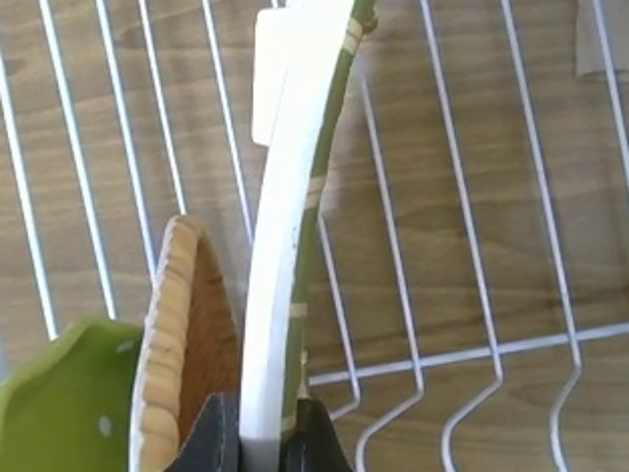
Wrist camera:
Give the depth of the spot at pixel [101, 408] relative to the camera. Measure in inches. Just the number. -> 10.8
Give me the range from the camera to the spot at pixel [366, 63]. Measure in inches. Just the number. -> 13.4
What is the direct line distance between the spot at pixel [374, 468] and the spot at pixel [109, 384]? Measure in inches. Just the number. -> 5.1
